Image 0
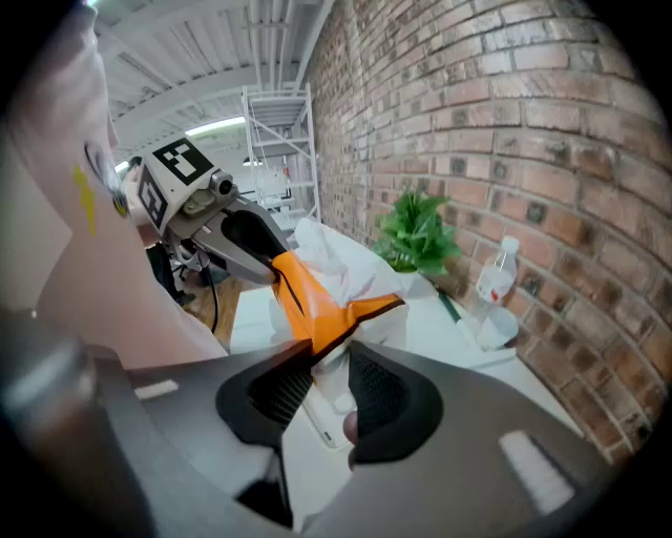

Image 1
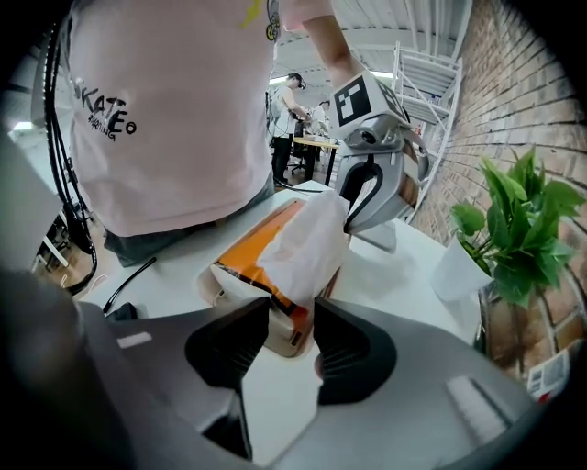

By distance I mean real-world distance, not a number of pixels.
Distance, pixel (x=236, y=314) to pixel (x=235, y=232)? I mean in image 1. 0.218 m
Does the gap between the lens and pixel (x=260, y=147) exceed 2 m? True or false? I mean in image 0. false
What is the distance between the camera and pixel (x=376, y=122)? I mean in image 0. 0.498 m
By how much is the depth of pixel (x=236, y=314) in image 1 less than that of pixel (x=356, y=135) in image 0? 0.584 m
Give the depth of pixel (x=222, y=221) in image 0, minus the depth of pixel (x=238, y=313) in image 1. 0.081 m
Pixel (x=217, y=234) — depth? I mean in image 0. 0.144 m
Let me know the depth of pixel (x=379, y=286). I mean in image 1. 0.186 m
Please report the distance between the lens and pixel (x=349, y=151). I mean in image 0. 0.775 m
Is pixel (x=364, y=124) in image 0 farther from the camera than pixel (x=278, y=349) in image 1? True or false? true
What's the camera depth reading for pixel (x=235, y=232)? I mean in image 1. 0.266 m
